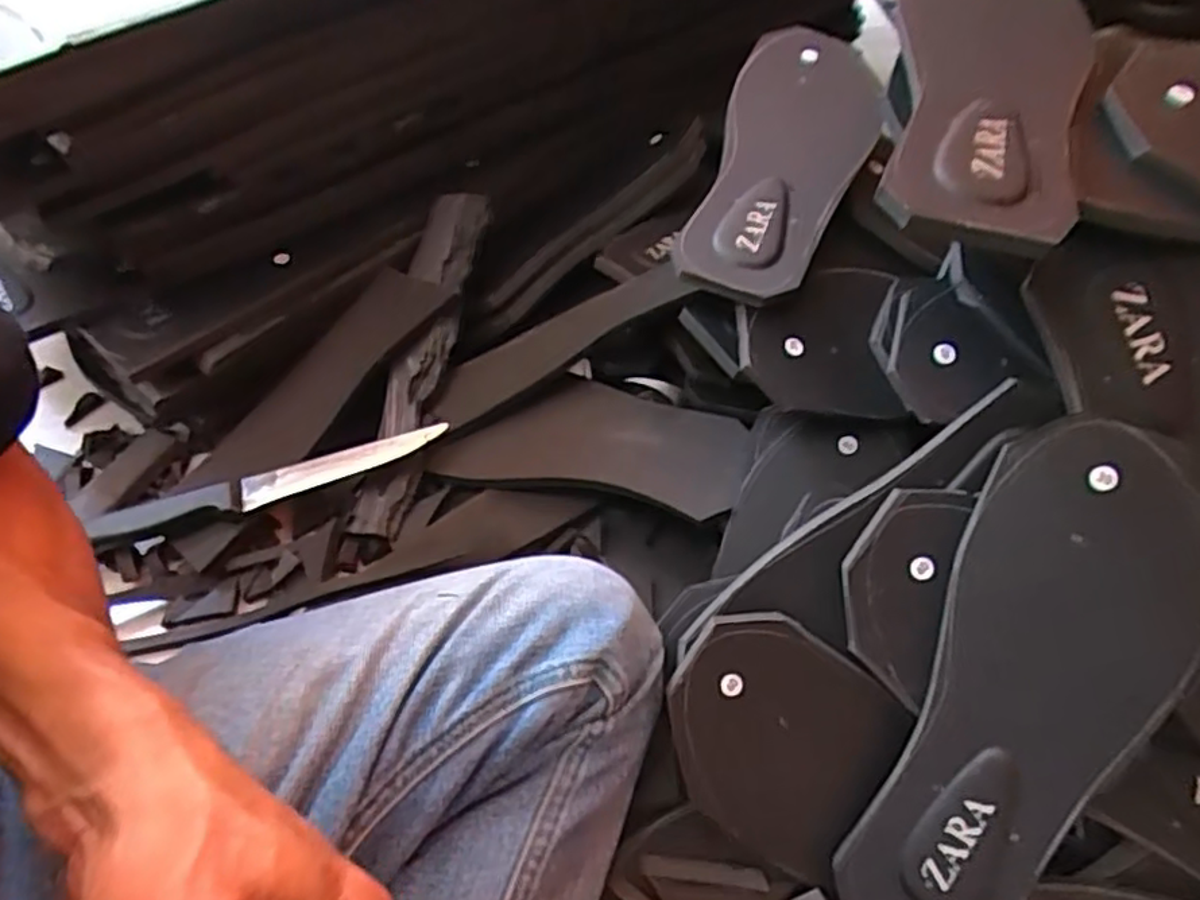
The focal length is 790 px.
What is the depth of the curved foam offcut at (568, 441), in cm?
53.2
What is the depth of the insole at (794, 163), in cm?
50.0
